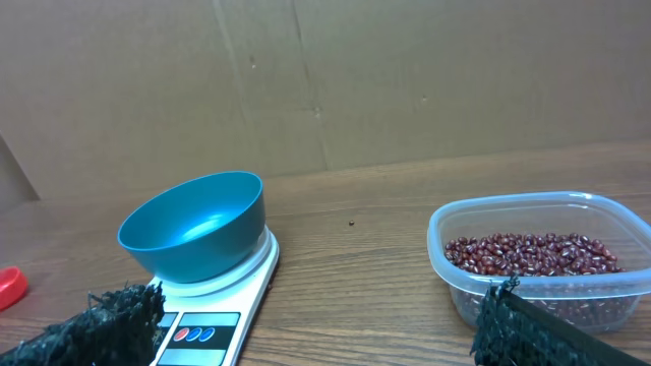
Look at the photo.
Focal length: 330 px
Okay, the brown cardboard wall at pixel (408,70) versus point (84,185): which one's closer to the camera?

the brown cardboard wall at pixel (408,70)

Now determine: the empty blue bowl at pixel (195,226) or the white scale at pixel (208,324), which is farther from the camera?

the empty blue bowl

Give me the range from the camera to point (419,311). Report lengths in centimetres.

30.9 centimetres

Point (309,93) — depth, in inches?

23.5 inches

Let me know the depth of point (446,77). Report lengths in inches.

21.2 inches

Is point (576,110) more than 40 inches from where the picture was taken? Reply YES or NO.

NO

